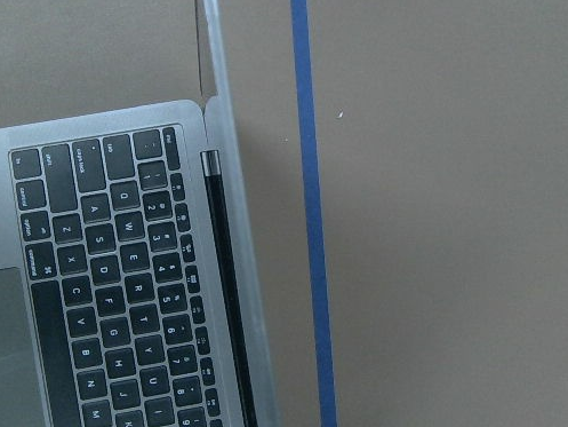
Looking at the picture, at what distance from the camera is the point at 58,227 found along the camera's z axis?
0.327 meters

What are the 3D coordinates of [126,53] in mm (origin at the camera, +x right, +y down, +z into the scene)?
(-101, -103, 337)

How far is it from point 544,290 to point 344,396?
0.146m

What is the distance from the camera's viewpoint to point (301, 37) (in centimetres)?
33.9

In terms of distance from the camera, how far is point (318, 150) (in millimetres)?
342

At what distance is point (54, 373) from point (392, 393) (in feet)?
0.694

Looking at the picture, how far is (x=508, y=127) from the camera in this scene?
340mm

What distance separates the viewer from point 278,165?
0.341m

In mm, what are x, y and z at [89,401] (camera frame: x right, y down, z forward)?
(-119, 114, 330)

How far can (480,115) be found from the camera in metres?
0.340

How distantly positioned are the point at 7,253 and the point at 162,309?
3.99 inches

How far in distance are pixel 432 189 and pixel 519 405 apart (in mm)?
150

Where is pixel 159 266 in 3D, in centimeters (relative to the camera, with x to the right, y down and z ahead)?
(-7.7, 3.2, 32.9)

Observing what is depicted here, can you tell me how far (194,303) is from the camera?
13.05 inches

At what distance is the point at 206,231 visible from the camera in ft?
1.092

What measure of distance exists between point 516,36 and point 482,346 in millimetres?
202

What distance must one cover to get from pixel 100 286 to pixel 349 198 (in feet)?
0.541

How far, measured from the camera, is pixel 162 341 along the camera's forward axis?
331 mm
